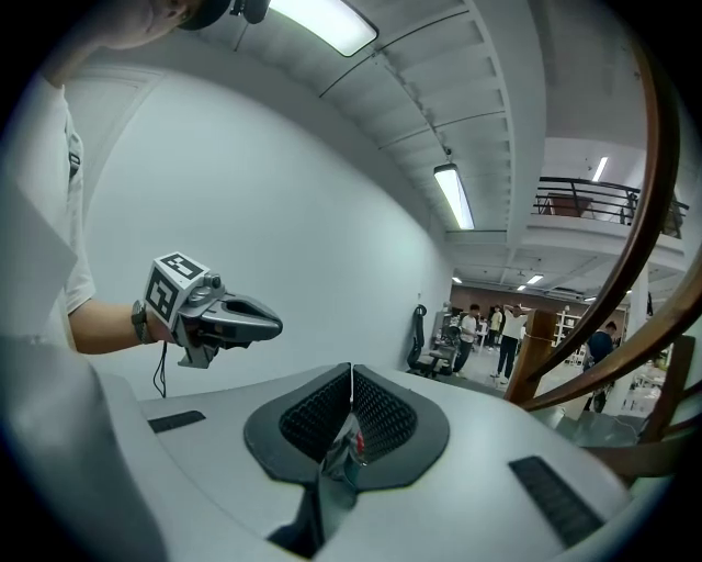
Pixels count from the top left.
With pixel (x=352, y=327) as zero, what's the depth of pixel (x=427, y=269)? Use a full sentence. How much farther pixel (x=427, y=269) is than pixel (x=352, y=327) from the camera: 0.98 meters.
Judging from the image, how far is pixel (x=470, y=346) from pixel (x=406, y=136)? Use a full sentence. From pixel (x=470, y=346) to pixel (x=406, y=136) it is 3.67 meters.
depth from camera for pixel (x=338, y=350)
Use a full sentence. In camera coordinates, pixel (x=338, y=350) has a depth of 1.24 meters.
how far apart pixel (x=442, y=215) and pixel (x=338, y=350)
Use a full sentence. Going straight from pixel (x=442, y=215) to pixel (x=338, y=350) covers 2.48 meters.
